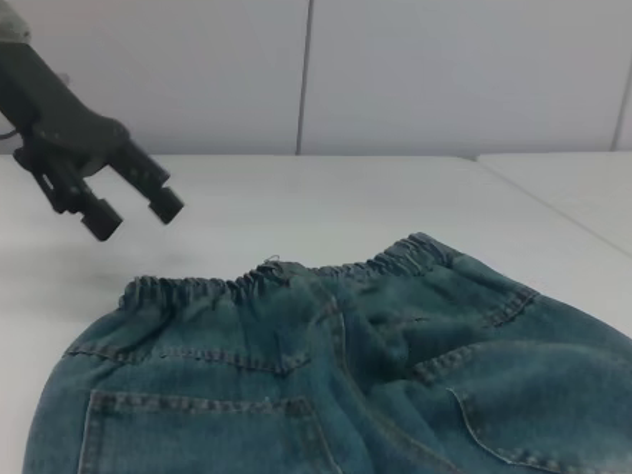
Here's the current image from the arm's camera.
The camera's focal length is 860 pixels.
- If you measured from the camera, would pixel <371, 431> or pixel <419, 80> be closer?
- Pixel <371, 431>
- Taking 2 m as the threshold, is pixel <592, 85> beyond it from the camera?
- No
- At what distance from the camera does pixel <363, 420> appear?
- Roughly 0.441 m
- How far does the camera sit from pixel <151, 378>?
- Roughly 0.478 m
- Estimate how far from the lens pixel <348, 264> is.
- Roughly 0.616 m
